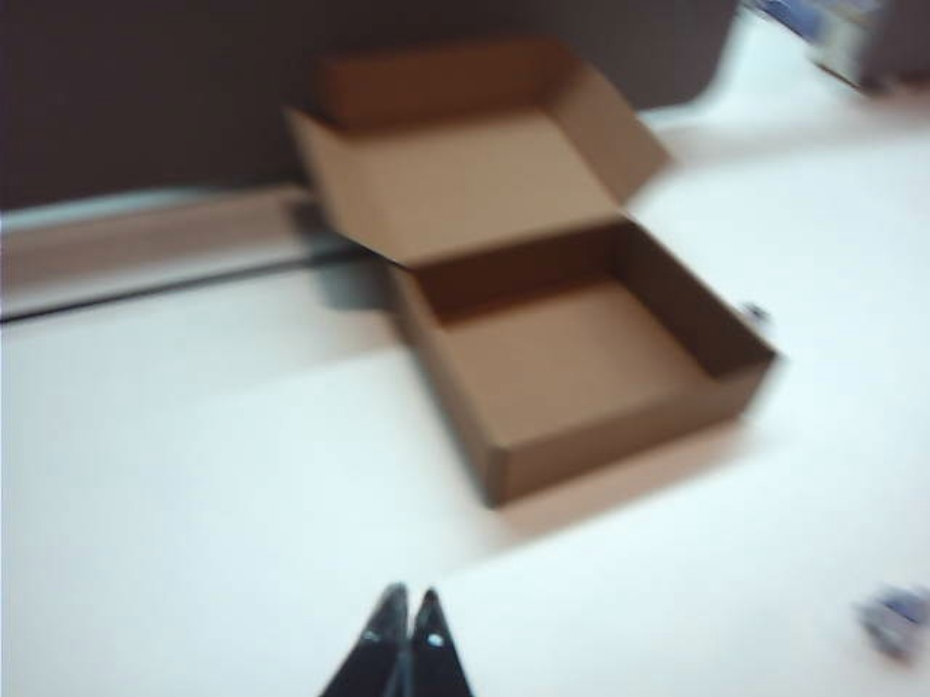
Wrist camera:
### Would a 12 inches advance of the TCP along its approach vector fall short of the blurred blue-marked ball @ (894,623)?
No.

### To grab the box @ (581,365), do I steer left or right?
right

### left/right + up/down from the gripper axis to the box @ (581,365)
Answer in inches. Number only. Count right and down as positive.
[3.4, 6.9]

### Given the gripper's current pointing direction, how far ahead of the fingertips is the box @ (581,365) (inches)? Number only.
14.6

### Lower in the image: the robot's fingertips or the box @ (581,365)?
The robot's fingertips.

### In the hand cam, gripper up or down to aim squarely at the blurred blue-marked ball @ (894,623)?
down

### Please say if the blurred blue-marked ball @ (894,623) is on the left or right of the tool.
right

